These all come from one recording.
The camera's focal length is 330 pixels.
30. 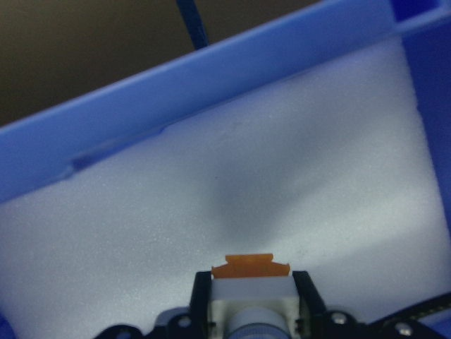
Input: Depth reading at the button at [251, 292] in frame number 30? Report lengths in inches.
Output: 5
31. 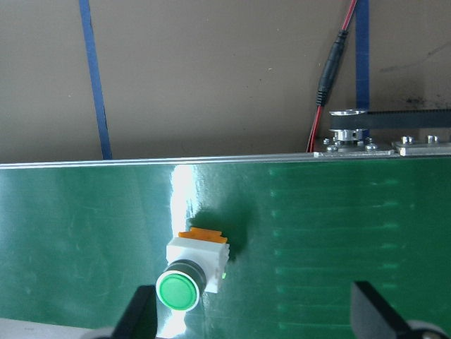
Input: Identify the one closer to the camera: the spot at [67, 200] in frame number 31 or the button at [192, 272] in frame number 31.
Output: button at [192, 272] in frame number 31
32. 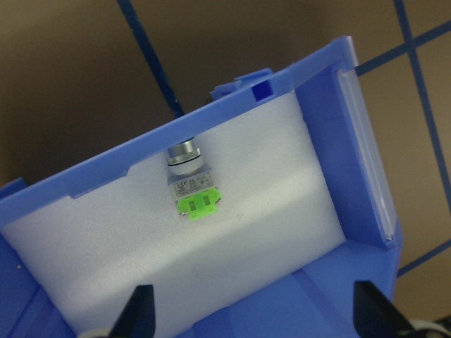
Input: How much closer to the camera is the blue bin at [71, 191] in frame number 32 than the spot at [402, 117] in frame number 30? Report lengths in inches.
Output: 2
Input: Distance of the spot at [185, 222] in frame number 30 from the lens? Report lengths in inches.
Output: 8
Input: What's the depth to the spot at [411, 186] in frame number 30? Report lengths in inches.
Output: 8
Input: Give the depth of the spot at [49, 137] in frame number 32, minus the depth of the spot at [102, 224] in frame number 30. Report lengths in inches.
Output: 3
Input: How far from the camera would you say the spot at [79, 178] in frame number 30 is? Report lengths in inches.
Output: 8
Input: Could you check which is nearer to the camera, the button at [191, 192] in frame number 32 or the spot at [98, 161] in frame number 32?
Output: spot at [98, 161] in frame number 32
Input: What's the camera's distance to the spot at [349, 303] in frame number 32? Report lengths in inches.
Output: 11
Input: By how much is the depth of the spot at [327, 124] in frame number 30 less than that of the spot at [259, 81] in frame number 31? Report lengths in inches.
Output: 3
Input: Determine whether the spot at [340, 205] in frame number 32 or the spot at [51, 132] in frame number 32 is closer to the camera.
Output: spot at [51, 132] in frame number 32
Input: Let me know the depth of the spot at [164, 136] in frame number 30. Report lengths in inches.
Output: 8
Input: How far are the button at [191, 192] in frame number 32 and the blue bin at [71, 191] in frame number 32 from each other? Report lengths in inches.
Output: 5
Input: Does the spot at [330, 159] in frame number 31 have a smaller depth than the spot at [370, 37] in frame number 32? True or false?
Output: True
